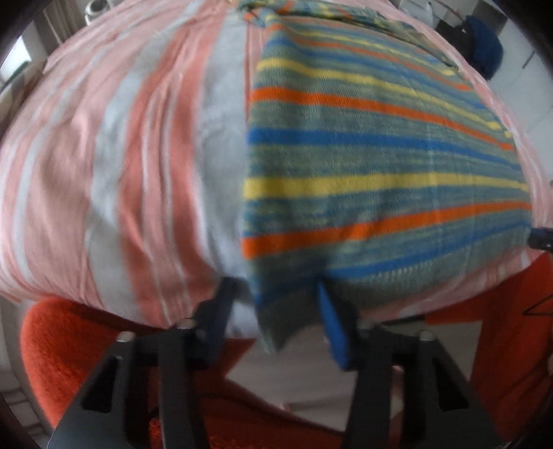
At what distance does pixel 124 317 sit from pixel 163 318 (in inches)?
1.34

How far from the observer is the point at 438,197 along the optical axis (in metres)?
0.11

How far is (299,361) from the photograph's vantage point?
2.265 ft

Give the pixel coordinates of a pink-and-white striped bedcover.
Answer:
(138, 172)

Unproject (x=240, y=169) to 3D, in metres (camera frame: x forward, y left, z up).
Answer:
(0.097, 0.016, 0.027)

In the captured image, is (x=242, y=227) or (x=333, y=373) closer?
(x=242, y=227)

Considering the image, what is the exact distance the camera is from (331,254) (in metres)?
0.10

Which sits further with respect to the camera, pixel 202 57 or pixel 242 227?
pixel 202 57

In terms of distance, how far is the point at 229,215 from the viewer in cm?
9.6

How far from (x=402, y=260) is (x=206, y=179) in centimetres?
11.5

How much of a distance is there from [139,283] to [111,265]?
0.02 metres

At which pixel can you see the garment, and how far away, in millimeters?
[276,311], 102 millimeters

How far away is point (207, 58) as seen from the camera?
4.51 inches

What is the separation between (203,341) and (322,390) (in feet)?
2.92

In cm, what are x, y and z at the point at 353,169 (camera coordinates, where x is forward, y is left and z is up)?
(10.2, -4.1, 2.9)

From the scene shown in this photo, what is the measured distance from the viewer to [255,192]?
0.10 meters

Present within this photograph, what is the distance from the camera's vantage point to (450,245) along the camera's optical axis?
0.11 meters

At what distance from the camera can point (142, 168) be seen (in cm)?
9.4

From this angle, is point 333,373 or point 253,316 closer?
point 253,316
